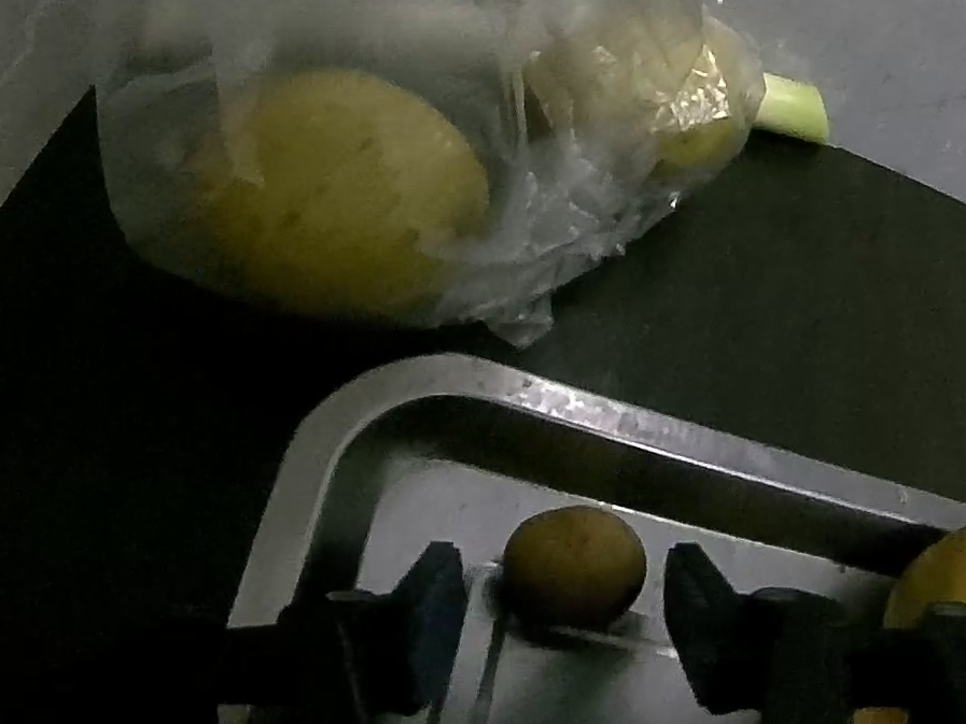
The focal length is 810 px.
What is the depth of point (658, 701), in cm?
17.0
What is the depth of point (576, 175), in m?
0.198
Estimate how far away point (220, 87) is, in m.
0.158
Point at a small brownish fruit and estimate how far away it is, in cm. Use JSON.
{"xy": [574, 563], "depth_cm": 15.4}
